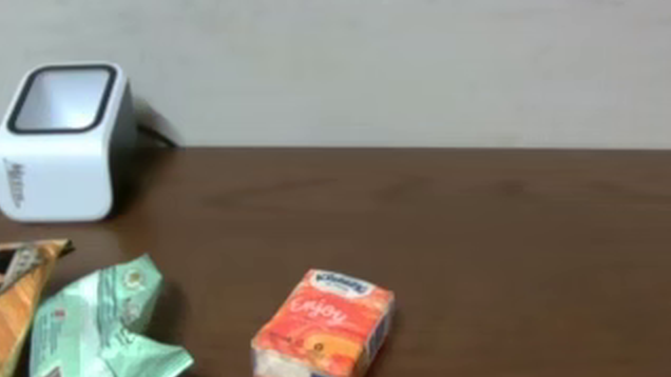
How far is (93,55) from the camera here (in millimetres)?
599

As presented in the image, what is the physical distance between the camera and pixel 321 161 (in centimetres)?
59.2

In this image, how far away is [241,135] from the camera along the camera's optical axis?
623 mm

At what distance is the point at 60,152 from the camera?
481 mm

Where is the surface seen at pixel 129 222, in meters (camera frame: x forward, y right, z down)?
(0.502, -0.152, 0.025)

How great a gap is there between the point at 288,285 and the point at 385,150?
0.222 metres

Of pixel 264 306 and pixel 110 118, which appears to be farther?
pixel 110 118

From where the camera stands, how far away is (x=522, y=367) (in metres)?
0.352

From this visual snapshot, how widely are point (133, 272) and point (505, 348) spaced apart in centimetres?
20.8

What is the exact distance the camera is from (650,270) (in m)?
0.433

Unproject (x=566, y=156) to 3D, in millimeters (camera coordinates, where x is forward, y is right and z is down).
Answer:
(590, 195, -26)

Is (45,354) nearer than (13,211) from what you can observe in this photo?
Yes

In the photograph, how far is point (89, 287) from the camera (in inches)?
14.40

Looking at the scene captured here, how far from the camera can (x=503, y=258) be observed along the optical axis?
44.9cm

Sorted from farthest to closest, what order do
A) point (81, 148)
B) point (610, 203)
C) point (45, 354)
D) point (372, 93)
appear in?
point (372, 93)
point (610, 203)
point (81, 148)
point (45, 354)

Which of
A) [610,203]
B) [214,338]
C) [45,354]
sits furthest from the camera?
[610,203]

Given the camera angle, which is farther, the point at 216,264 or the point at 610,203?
the point at 610,203

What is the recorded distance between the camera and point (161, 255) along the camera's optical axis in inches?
18.14

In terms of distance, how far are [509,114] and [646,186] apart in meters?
0.127

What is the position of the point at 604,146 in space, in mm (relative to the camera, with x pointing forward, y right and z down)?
(606, 233, -35)

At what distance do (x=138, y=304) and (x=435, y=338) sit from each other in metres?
0.162

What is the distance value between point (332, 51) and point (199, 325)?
28.5cm

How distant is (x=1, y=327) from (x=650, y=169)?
1.610ft
